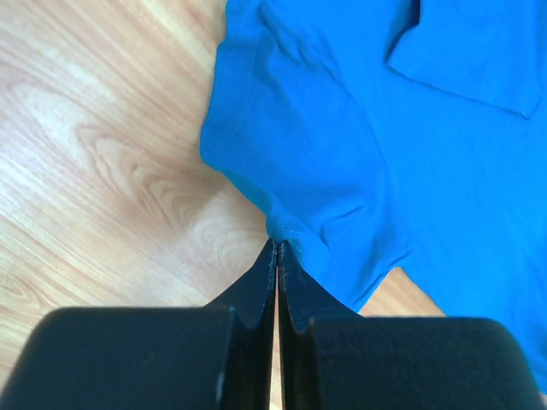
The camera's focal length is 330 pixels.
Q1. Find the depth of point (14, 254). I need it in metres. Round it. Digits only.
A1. 0.16

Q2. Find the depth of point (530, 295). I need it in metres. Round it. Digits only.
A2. 0.36

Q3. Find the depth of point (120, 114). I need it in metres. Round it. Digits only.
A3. 0.17

